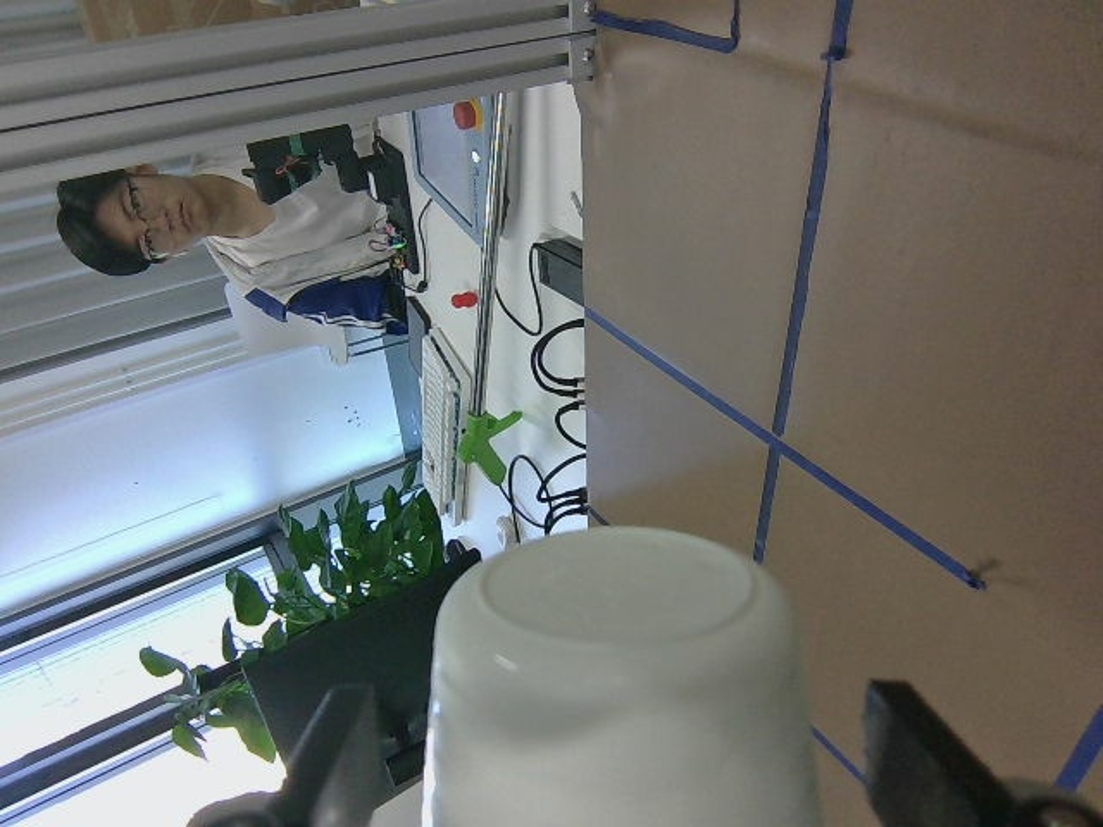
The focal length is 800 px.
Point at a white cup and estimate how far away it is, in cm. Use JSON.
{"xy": [617, 684], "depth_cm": 10.9}
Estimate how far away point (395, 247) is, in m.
1.285
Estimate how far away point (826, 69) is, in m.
0.420
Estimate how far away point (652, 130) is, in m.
0.556
